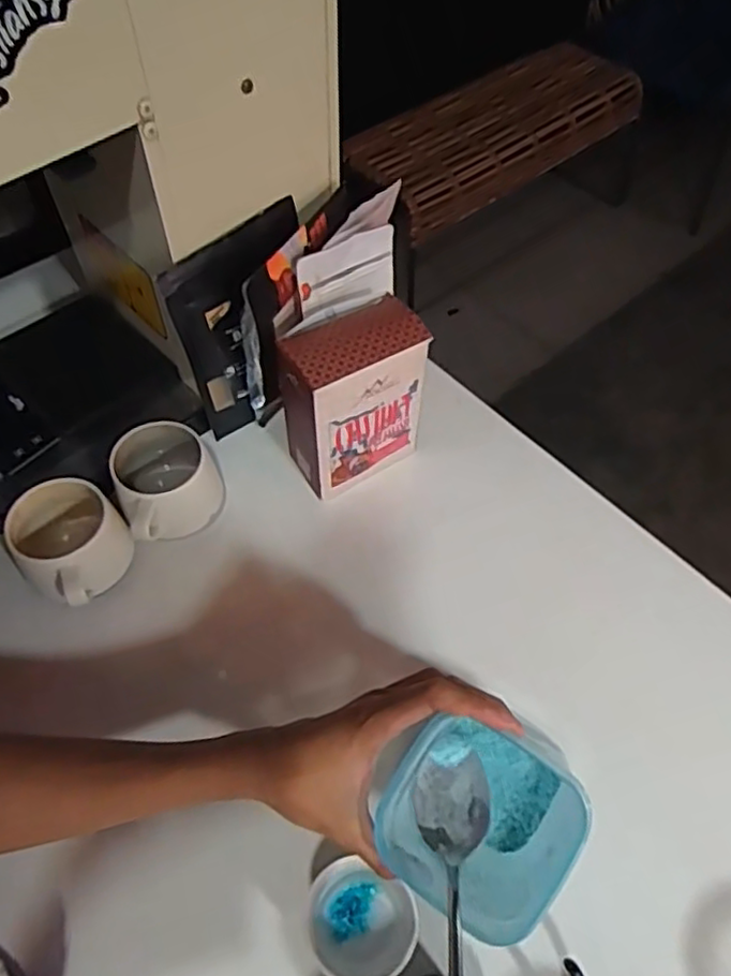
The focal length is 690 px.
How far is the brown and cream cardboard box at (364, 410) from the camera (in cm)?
61.4
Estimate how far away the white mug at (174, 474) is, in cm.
61.0
